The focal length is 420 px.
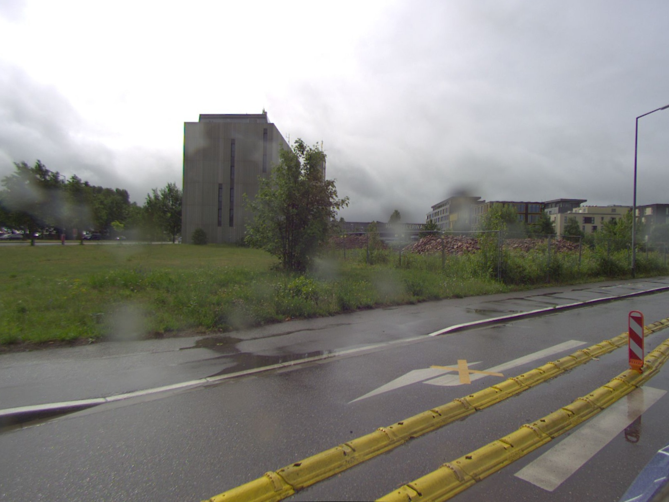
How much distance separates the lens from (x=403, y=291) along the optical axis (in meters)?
10.7

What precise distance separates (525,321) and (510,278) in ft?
21.5

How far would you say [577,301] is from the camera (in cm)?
1129

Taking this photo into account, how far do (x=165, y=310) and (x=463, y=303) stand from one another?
699 centimetres

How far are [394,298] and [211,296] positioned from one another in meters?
4.32

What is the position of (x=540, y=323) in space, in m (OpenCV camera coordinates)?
(4.22, 1.42, 8.50)

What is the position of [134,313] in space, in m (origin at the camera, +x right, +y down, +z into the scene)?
(-3.49, 1.04, 7.27)

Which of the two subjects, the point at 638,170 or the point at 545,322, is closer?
the point at 545,322

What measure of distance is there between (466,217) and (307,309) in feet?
244

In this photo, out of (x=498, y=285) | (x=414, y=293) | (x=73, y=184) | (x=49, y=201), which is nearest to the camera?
(x=414, y=293)

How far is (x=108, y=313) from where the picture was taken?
22.9 ft

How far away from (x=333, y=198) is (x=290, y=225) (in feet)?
6.83

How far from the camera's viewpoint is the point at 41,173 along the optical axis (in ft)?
173

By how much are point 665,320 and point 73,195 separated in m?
70.7

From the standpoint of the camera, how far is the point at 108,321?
6607 millimetres

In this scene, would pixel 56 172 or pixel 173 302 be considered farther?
pixel 56 172

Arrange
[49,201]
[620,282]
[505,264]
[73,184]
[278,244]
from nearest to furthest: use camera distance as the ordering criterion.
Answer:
1. [505,264]
2. [278,244]
3. [620,282]
4. [49,201]
5. [73,184]

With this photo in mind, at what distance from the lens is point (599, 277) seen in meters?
18.8

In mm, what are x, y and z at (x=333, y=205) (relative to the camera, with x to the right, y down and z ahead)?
(-40, -1811, 17159)

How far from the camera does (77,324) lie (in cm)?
641

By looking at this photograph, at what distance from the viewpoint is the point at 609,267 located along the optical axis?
20559mm

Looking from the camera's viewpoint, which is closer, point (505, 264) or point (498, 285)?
point (498, 285)

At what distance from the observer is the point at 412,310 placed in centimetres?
926
